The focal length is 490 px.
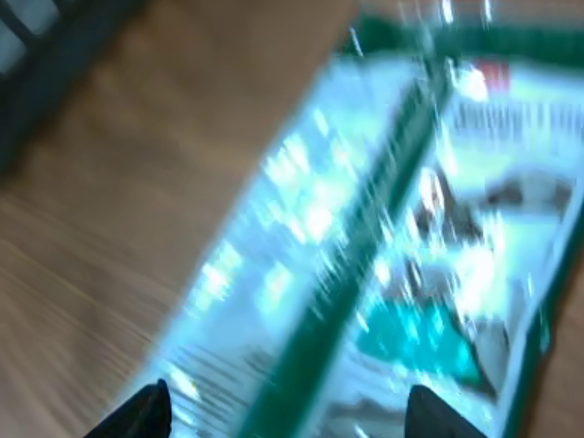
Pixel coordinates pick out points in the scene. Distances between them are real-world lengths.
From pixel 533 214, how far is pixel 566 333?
0.041 m

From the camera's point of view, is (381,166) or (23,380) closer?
(381,166)

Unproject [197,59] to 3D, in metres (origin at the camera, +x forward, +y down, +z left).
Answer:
(0.325, -0.106, 0.062)

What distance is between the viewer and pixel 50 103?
366 mm

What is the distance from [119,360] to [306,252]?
0.102m

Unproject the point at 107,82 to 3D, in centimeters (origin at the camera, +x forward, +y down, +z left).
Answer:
(35.5, -10.0, 13.4)

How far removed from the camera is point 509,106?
198 mm

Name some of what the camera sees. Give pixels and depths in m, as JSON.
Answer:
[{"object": "packet", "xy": [413, 231], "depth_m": 0.186}]

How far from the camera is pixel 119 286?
0.246 m

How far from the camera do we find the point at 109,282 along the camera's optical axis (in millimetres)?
251

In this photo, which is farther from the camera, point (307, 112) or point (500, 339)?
point (307, 112)

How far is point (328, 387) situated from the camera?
0.169 meters

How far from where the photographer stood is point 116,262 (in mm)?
255

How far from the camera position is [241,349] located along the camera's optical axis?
185mm

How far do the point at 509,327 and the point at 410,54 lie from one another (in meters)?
0.143

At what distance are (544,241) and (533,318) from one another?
0.089ft

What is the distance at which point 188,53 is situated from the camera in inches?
13.09

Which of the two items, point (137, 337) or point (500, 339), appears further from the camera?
point (137, 337)
